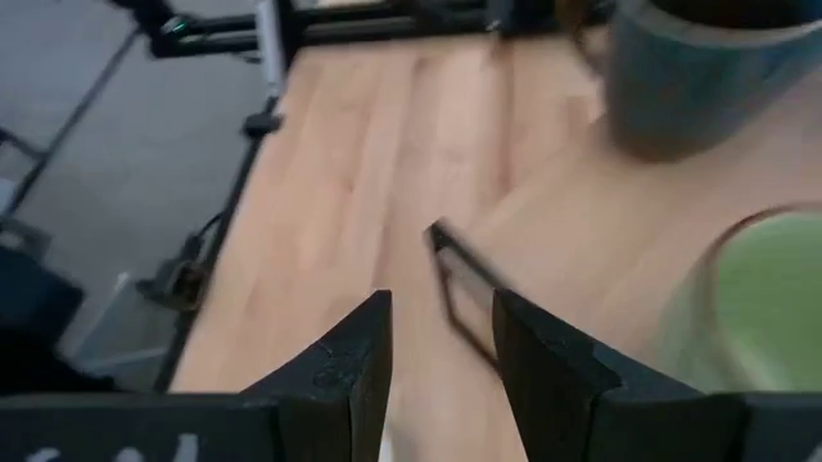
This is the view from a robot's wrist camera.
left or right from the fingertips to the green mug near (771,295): Right
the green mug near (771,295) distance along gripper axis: 57mm
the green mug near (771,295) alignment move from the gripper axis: Right: 143mm, then down: 30mm
